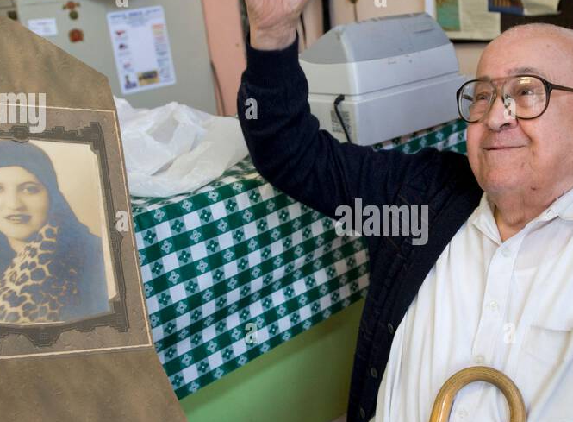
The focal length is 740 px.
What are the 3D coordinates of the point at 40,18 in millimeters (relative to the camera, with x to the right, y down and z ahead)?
(-995, -780, 3269)

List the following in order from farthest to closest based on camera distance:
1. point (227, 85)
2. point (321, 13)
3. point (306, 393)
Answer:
point (227, 85) → point (321, 13) → point (306, 393)

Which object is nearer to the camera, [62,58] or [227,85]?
[62,58]

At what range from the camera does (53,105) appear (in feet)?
3.83

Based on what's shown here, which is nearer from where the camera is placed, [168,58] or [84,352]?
[84,352]

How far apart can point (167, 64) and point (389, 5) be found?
1221 mm

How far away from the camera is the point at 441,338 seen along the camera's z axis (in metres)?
1.31

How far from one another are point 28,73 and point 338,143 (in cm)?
63

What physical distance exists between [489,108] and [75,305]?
2.49ft

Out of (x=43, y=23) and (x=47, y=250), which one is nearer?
(x=47, y=250)

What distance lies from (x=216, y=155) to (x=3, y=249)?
0.66m

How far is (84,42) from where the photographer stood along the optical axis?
333 centimetres

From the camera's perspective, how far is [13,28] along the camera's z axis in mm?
1184

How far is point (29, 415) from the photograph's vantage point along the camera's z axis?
978mm

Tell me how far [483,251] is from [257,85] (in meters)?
0.53

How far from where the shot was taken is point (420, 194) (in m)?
1.48

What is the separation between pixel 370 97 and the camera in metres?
1.77

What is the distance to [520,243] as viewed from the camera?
1271mm

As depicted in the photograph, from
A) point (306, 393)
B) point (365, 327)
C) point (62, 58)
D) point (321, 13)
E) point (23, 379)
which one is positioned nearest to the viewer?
point (23, 379)

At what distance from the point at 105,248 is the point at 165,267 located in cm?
34

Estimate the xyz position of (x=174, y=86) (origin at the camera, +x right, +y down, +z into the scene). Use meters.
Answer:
(-0.51, -0.58, 3.63)

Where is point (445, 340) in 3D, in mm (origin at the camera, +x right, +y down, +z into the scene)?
(286, 232, 1303)

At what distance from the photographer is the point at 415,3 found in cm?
268
